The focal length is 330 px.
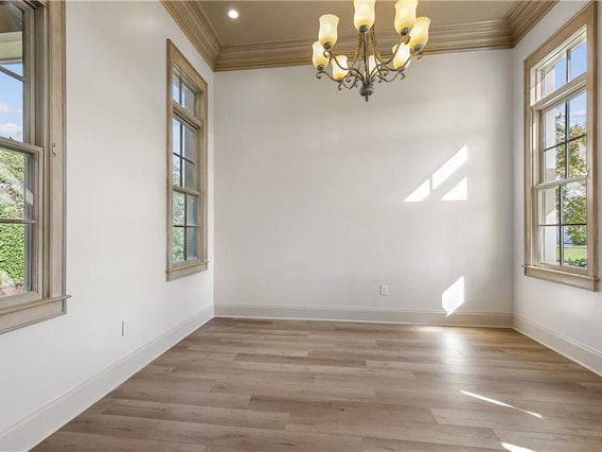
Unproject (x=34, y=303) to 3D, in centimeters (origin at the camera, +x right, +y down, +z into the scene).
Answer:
(-137, 40, 164)

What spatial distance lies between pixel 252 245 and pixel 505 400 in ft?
9.62

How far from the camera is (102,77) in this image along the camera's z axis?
2.17m

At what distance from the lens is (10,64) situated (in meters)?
1.63

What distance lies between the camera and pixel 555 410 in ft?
6.81

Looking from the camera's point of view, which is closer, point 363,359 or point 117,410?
point 117,410

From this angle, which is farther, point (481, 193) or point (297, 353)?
point (481, 193)

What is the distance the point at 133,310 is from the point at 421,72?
396cm

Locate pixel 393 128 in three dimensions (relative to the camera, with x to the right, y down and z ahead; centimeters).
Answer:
(111, -117, 396)

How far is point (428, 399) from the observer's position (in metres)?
2.18

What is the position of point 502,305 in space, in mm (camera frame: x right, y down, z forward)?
(2325, 912, 3843)

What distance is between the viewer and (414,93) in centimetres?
395

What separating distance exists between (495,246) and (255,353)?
2946mm

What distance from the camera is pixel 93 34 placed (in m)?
2.09

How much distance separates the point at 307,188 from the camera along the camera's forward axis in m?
4.08

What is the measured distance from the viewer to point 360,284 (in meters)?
4.01

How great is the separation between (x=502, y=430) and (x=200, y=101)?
161 inches

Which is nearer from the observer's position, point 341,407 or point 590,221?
point 341,407

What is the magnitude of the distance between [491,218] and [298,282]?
2.39 metres

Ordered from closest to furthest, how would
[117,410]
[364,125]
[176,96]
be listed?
[117,410]
[176,96]
[364,125]

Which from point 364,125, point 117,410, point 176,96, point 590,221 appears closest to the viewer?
point 117,410

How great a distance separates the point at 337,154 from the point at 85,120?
2724 millimetres

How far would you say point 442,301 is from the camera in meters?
3.90
